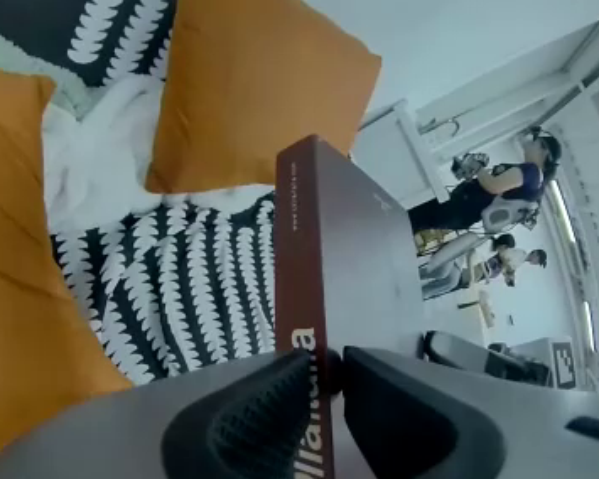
| distance from camera to point (473, 331) | 275.0 centimetres |
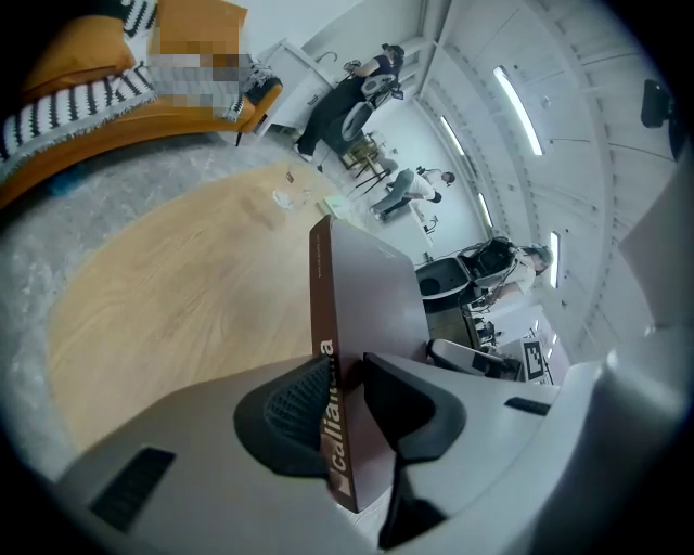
| distance from camera to point (288, 310) | 30.3 centimetres |
